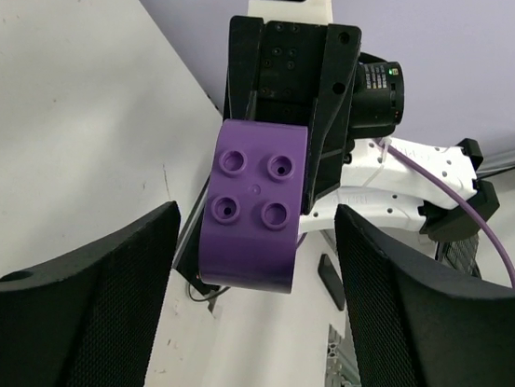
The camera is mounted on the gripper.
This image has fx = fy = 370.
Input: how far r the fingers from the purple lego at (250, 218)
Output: 1.3 cm
